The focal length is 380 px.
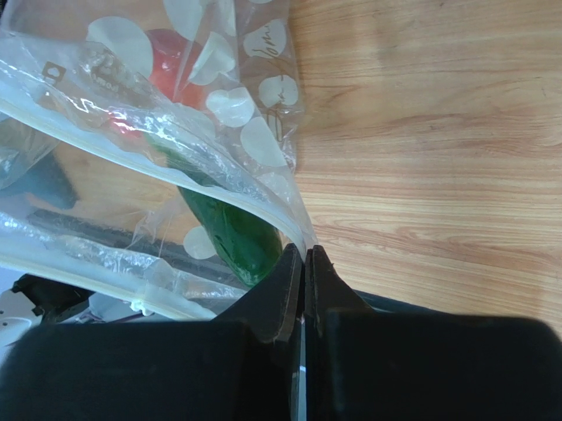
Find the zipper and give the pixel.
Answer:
(129, 160)

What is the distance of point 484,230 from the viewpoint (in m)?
0.243

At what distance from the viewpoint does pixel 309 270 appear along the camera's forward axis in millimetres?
115

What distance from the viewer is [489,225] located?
0.786 ft

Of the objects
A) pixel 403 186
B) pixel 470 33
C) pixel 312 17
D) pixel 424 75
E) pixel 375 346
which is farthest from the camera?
pixel 403 186

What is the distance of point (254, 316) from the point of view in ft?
0.265

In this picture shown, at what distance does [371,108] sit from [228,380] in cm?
23.7

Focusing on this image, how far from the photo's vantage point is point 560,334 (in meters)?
0.250

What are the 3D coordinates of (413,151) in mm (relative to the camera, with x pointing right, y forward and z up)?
(87, 244, 39)

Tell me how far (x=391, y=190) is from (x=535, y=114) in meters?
0.103

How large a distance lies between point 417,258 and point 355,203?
0.064 meters

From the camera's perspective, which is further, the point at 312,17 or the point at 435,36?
the point at 312,17

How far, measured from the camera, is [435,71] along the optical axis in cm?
21.0

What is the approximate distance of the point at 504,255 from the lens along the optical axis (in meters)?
0.244

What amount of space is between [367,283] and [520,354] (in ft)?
1.038

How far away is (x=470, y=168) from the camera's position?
22.7cm

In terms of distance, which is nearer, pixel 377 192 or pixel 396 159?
pixel 396 159

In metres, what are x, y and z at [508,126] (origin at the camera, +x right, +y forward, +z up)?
(0.127, 0.202, 0.047)
